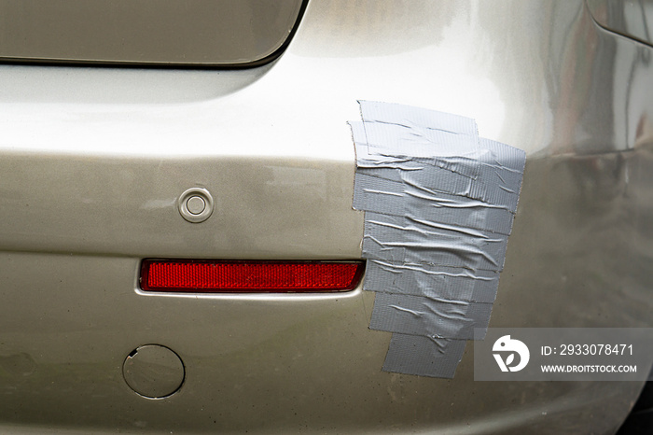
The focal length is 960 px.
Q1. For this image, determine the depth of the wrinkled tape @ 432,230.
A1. About 83.3 cm from the camera.

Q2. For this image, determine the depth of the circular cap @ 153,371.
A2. About 84.6 cm from the camera.

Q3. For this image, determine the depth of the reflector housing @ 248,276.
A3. About 82.9 cm from the camera.

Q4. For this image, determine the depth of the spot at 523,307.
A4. About 87.8 cm from the camera.

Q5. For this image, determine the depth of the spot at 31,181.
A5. About 81.2 cm from the camera.

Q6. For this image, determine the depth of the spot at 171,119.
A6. About 82.7 cm from the camera.

